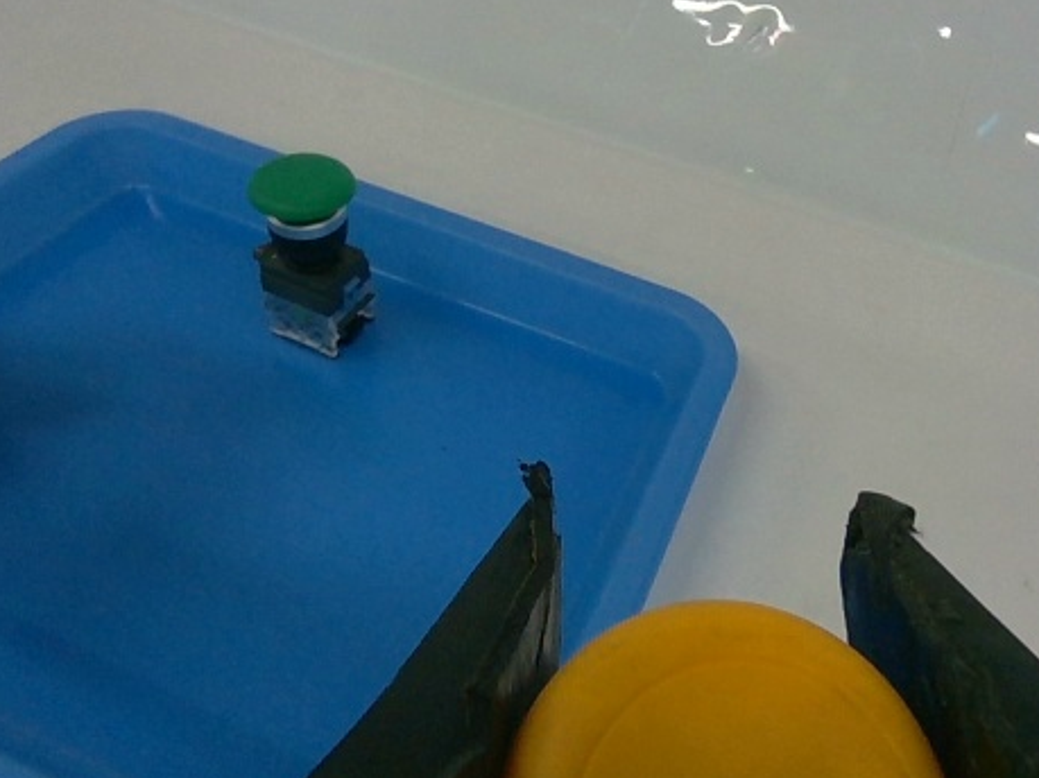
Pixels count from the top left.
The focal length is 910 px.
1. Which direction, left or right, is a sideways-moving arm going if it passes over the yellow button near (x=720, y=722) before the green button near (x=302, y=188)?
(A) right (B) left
B
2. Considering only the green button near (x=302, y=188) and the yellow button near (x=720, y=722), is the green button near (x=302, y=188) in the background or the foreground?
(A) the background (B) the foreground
A
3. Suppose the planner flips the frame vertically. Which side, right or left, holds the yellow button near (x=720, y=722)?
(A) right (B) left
A
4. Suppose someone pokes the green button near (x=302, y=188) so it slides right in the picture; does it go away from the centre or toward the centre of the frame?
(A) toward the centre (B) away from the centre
A
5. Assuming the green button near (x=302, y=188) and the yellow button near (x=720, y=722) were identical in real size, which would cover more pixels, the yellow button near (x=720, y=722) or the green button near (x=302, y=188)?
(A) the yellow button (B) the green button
A
